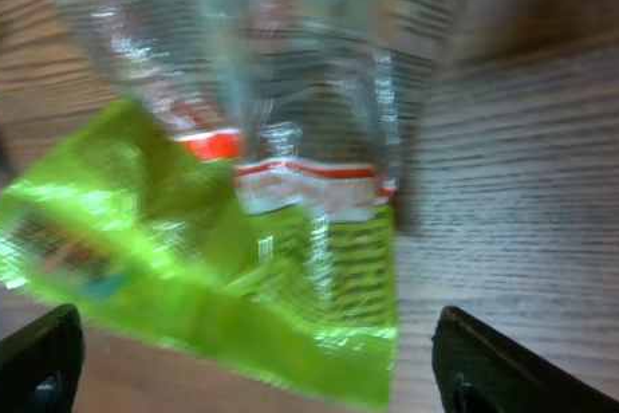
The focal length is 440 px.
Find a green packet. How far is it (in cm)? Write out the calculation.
Location: (118, 233)
Edges: (22, 176), (395, 325)
Size in pixels = √((395 - 22)² + (325 - 176)²) = 402 px
Real size ≈ 12.9 cm
Distance from the camera = focal length × real size / size in pixels = 440 × 12.9 / 402 = 14.1 cm
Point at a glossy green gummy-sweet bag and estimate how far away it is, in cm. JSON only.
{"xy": [198, 220], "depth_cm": 14.0}
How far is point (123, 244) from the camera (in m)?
0.142
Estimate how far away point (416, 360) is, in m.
0.191
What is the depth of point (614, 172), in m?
0.125
